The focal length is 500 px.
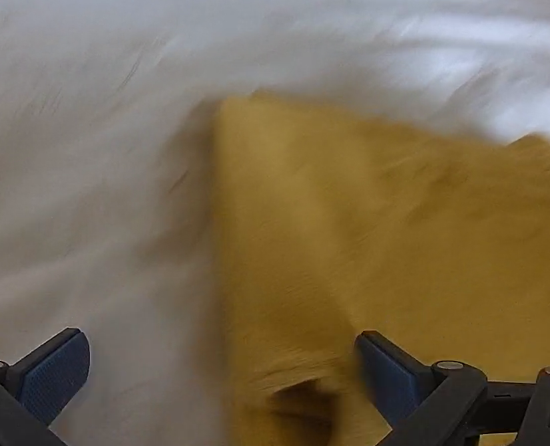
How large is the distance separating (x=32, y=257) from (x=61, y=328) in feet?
0.114

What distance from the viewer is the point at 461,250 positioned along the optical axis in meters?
0.191

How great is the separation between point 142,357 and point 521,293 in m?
0.147

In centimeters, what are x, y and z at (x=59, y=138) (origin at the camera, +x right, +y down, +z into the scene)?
(-10.2, -4.1, 21.6)

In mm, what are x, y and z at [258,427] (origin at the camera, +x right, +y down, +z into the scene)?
(-4, 55, 126)

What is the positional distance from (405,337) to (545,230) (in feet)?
0.343

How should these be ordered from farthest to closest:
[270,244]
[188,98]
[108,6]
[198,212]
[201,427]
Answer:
[108,6] > [188,98] > [198,212] > [270,244] > [201,427]

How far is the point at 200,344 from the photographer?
0.528ft

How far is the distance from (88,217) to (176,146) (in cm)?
5.8

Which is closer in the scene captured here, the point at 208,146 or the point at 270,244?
the point at 270,244

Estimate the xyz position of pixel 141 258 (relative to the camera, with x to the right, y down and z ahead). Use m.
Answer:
(-0.050, 0.014, 0.181)

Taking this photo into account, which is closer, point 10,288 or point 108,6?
point 10,288

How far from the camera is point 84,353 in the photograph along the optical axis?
0.412 feet

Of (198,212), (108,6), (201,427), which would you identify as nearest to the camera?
(201,427)

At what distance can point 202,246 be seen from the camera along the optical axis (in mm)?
191

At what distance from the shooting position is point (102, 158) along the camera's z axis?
21.2 centimetres

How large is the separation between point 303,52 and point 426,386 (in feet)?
0.845

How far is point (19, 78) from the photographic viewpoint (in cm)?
24.3

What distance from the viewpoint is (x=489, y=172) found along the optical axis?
0.226 meters

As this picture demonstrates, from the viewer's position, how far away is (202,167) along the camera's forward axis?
0.221 metres

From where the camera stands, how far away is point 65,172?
0.203 meters

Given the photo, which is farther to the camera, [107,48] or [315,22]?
[315,22]

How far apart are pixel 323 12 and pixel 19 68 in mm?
234
